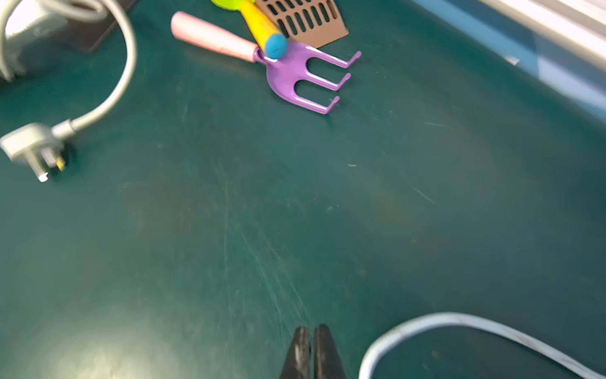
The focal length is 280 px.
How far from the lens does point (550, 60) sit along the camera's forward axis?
0.942 feet

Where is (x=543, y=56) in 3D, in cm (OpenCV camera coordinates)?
(25.6, -13.1, 28.9)

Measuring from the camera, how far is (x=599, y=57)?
225 mm

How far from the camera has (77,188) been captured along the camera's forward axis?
0.850 feet

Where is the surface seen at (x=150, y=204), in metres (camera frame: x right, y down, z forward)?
(-0.138, 0.012, 0.252)

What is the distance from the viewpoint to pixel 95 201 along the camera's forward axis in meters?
0.253

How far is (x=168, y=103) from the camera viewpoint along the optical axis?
0.972 ft

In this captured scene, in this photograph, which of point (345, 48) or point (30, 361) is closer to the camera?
point (30, 361)

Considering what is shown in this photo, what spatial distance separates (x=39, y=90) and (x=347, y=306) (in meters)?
0.385

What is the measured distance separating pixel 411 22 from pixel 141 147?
1.112 ft

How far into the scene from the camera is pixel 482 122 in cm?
28.2

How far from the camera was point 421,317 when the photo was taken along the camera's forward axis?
0.211m

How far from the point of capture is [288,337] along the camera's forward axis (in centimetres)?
20.8

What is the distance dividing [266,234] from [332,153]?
0.318 ft

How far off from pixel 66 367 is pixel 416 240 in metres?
0.284

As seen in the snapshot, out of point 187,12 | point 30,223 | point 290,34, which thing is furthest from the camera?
point 187,12

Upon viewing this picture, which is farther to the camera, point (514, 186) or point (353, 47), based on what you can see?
point (353, 47)

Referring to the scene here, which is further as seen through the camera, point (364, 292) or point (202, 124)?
point (202, 124)

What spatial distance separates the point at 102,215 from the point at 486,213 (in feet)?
1.127

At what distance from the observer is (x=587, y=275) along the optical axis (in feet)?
0.727

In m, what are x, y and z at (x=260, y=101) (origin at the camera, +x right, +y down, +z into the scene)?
(-0.045, -0.088, 0.295)

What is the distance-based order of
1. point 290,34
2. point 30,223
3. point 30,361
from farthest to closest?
1. point 290,34
2. point 30,223
3. point 30,361

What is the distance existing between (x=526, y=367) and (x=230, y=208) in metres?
0.257
